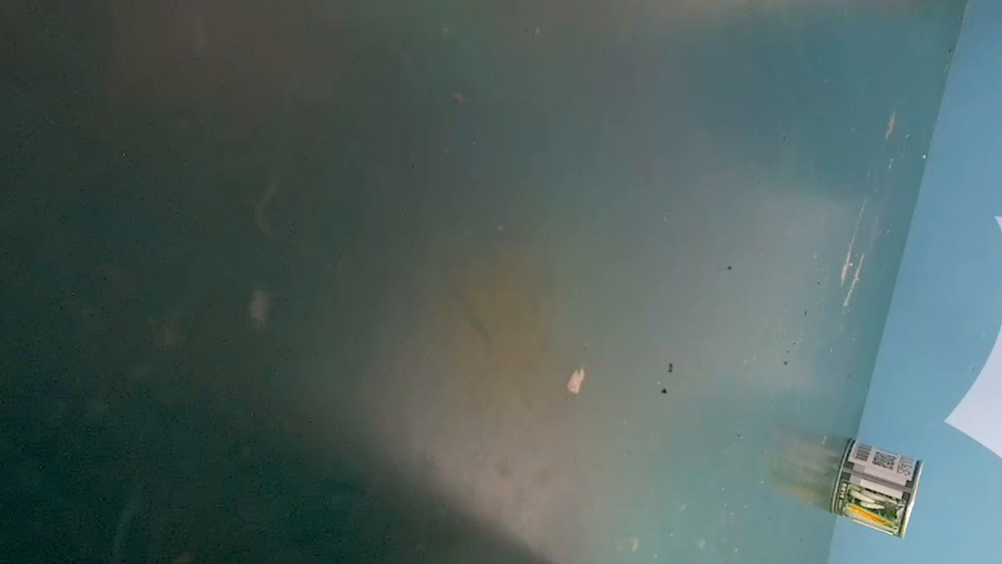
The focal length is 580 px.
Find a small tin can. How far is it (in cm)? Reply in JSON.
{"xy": [879, 477], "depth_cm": 49.2}
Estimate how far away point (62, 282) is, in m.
0.051
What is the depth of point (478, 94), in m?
0.083
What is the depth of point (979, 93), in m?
0.566
